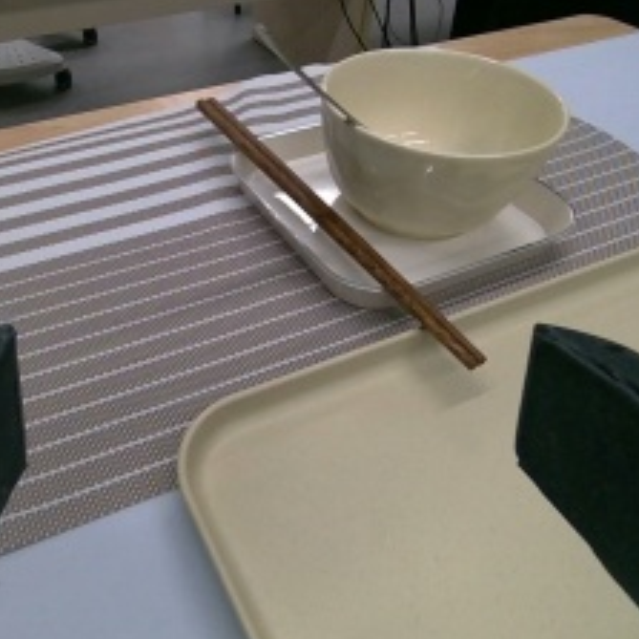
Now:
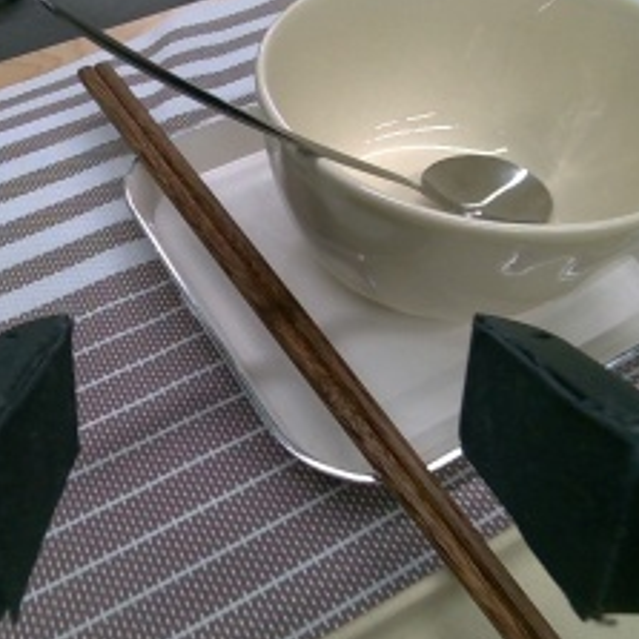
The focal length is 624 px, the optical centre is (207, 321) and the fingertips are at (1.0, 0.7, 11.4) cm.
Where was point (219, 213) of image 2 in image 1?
[290, 173]
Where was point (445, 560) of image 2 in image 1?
[425, 328]
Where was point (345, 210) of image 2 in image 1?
[371, 153]
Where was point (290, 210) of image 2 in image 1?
[336, 172]
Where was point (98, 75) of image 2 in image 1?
[211, 105]
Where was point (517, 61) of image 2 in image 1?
[464, 104]
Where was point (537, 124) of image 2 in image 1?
[477, 139]
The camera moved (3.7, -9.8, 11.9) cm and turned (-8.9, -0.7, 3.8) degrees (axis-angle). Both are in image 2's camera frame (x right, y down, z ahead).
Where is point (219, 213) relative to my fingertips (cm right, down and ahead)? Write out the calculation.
In image 1: (290, 173)
Lens distortion: small
With the camera's turn undone = (290, 173) rotated by (8.9, 0.7, -3.8) degrees = (288, 60)
Shift in y = 60 - 213 = -153 px
Pixels from centre = 60 - 321 = -261 px
Depth = (focal length × move down - pixels from centre × move ahead) / shift = (624 × (-9.8) - (-261) × 11.9) / (-153) = (-6115.2 - (-3105.9)) / (-153) = -3009.3 / (-153) = 19.7 cm
Right of the camera = (x - centre x) × depth / focal length = (219 - 207) × 19.7 / 624 = 0.4 cm
Down from the camera = (y - centre y) × depth / focal length = (213 - 321) × 19.7 / 624 = -3.4 cm
Offset = (right, down, depth) - fingertips = (0.4, -3.4, 19.7) - (1.0, 0.7, 11.4) = (-0.6, -4.1, 8.3) cm
If I closed now, would that point be between the fingertips? no
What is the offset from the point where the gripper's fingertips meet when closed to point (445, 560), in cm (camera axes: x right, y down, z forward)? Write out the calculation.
In image 1: (425, 328)
Lens distortion: small
With the camera's turn undone = (425, 328) rotated by (8.9, 0.7, -3.8) degrees = (433, 215)
Shift in y = 215 - 560 = -345 px
Pixels from centre = 215 - 321 = -106 px
Depth = (focal length × move down - pixels from centre × move ahead) / shift = (624 × (-9.8) - (-106) × 11.9) / (-345) = (-6115.2 - (-1261.4)) / (-345) = -4853.8 / (-345) = 14.1 cm
Right of the camera = (x - centre x) × depth / focal length = (445 - 207) × 14.1 / 624 = 5.4 cm
Down from the camera = (y - centre y) × depth / focal length = (560 - 321) × 14.1 / 624 = 5.4 cm
Offset = (right, down, depth) - fingertips = (5.4, 5.4, 14.1) - (1.0, 0.7, 11.4) = (4.4, 4.7, 2.7) cm
If I closed now, would that point be between the fingertips? no
